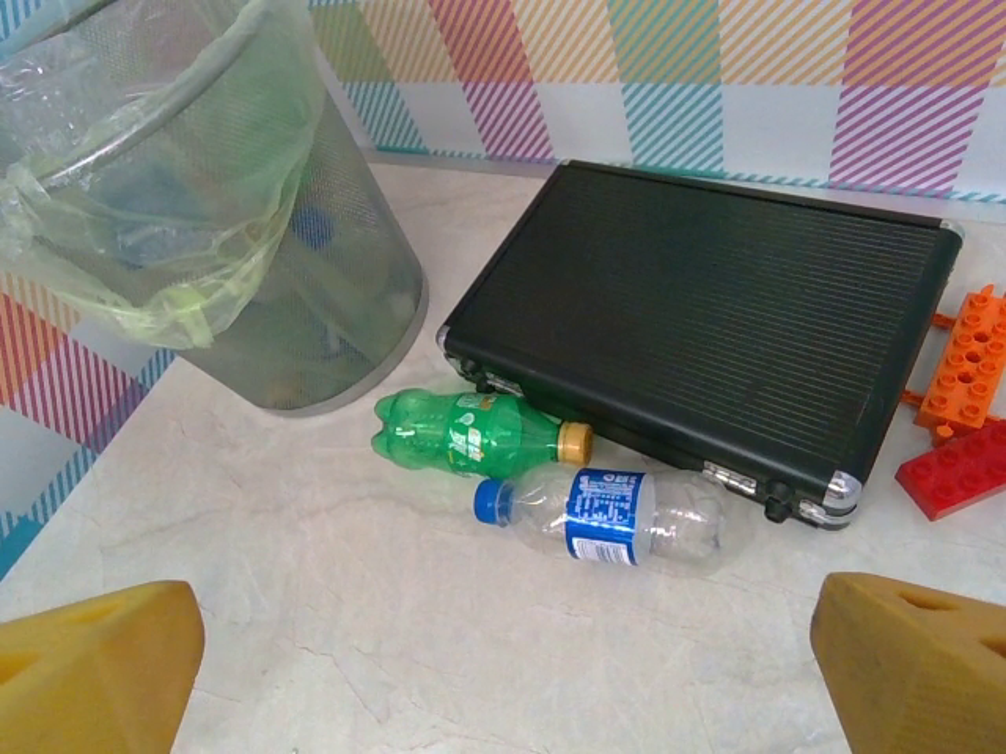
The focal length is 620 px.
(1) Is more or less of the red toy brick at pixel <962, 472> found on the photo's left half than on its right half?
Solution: Less.
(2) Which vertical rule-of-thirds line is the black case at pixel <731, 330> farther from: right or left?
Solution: Left.
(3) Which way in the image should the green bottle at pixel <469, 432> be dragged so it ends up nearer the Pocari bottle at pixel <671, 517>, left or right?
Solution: Right.
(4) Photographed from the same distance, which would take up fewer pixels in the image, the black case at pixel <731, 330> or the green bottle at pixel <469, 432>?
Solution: The green bottle.
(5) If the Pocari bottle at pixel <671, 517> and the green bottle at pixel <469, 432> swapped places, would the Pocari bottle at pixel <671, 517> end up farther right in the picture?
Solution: No.
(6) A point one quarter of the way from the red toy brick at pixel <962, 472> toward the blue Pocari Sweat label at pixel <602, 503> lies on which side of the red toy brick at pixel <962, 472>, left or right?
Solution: Left.
